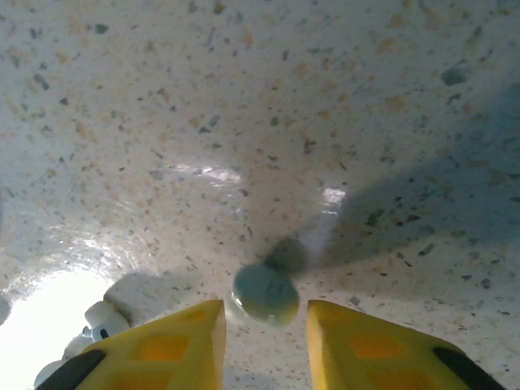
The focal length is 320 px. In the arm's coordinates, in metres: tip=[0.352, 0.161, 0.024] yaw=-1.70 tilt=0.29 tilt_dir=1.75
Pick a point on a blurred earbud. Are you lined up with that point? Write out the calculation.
Blurred earbud: at (266, 293)
Going straight down, the gripper lands at: (265, 316)
Offset right in the picture ≈ -0.001 m
Offset up in the picture ≈ 0.007 m
Picture right, in the arm's axes = (cos(yaw), sin(yaw)) = (cos(-1.70), sin(-1.70)) = (-0.129, -0.992)
Picture up, in the arm's axes = (-sin(yaw), cos(yaw)) = (0.992, -0.129)
Move = offset right × picture right + offset up × picture up = -0.001 × (-0.129, -0.992) + 0.007 × (0.992, -0.129) = (0.007, 0.000) m
New position = tip + move = (0.352, 0.161) + (0.007, 0.000) = (0.359, 0.161) m
Distance to move = √(0.007² + 0.000²) = 0.007 m
Lined up (within 0.02 m)? 0.007 < 0.02, so yes
